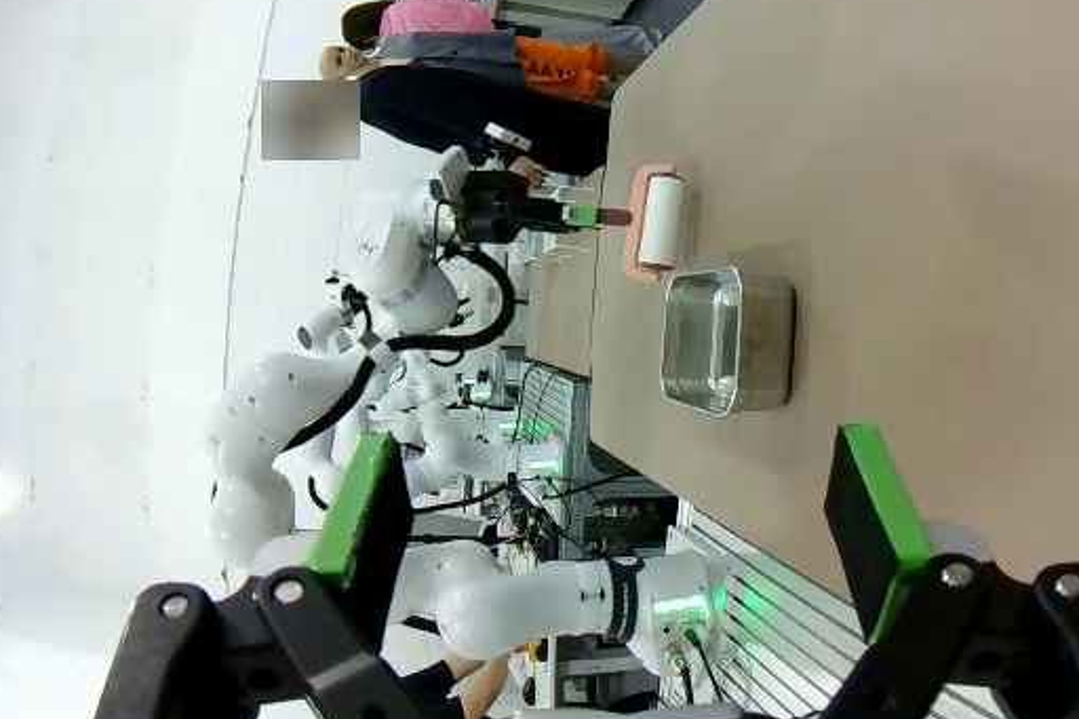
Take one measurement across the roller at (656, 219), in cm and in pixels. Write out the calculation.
Physical size ≈ 14.1 cm
Edge pixels: (648, 281), (664, 164)
Apparent size = √((664 − 648)² + (281 − 164)²) = 118 px
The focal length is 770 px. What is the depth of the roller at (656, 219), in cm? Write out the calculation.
Distance from the camera = focal length × physical size ÷ apparent size = 770 × 14.1 ÷ 118 = 92.0 cm
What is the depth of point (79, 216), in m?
4.23
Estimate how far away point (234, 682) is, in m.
0.10
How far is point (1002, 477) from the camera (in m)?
0.38
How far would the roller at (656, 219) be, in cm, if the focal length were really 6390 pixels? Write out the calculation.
Distance from the camera = focal length × physical size ÷ apparent size = 6390 × 14.1 ÷ 118 = 763.6 cm
